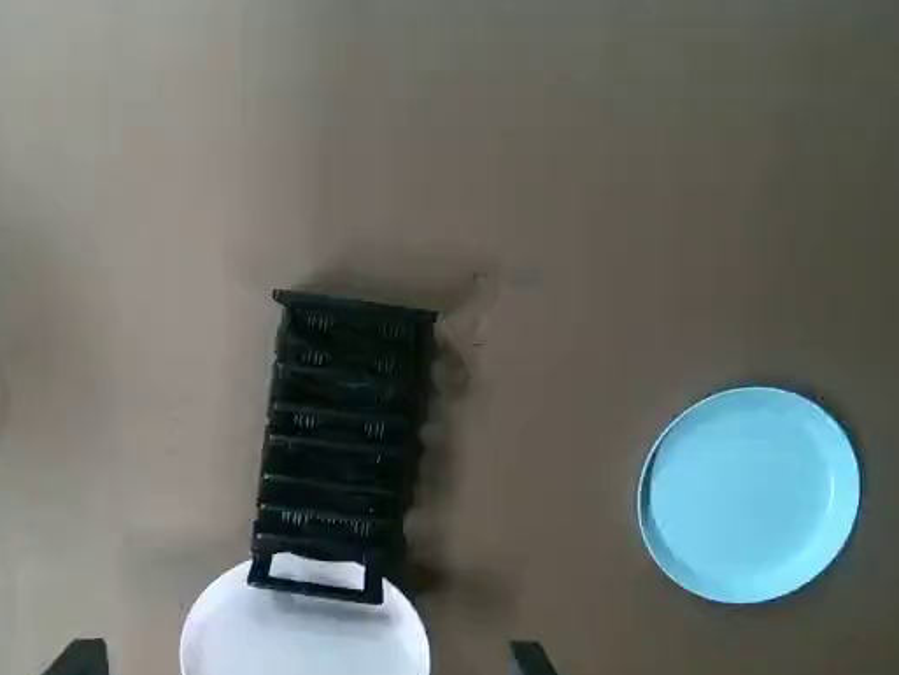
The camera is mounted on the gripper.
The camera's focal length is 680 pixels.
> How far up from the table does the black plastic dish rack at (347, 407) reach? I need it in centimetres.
6.0
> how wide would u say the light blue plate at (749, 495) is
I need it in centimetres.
18.2
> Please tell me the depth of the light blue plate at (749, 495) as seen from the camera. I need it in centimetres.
57.7
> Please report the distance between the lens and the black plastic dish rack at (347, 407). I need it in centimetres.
53.4
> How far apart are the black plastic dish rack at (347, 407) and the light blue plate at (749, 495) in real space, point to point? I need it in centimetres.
35.4
